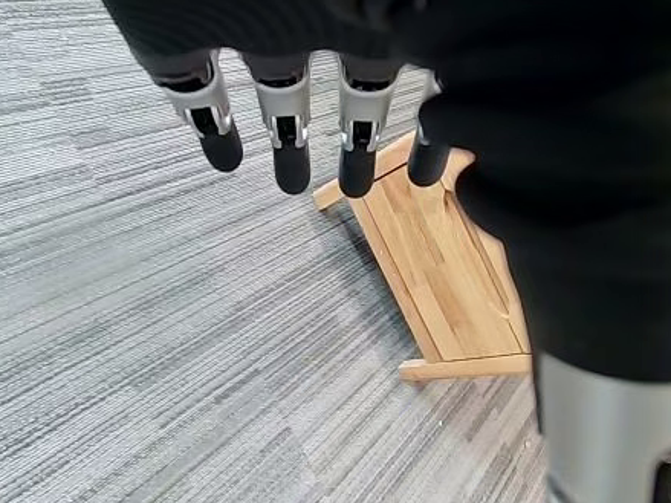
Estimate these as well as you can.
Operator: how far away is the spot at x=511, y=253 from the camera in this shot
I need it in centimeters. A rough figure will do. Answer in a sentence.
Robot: Relative to the camera, the spot at x=511, y=253 sits at a depth of 6cm.
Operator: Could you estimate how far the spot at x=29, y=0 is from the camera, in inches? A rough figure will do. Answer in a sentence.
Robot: The z-distance from the camera to the spot at x=29, y=0 is 24in.
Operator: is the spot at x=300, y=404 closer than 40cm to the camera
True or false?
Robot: false
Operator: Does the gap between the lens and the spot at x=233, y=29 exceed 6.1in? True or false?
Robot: false
